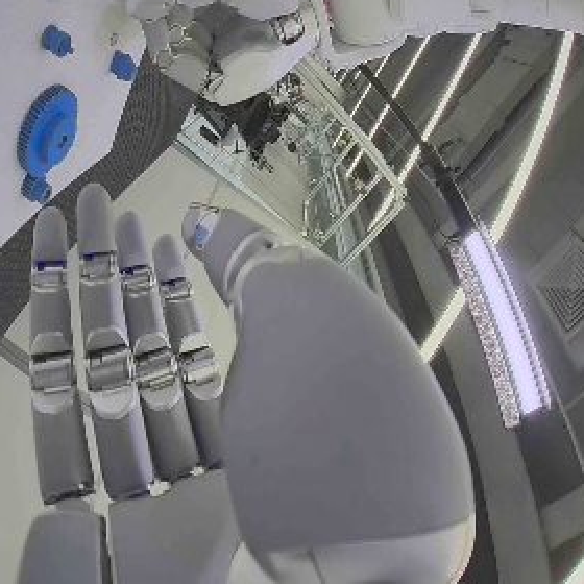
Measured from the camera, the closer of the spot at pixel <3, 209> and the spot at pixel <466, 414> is the spot at pixel <3, 209>.
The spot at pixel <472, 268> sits 61.9cm from the camera.
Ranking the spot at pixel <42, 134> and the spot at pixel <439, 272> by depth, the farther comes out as the spot at pixel <439, 272>.
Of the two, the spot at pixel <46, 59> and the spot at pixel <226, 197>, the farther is the spot at pixel <226, 197>.
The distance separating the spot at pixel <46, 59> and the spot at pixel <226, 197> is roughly 125.5cm.
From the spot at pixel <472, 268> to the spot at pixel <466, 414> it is 187.7cm.
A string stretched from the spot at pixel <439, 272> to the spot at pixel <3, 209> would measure 277.8cm.
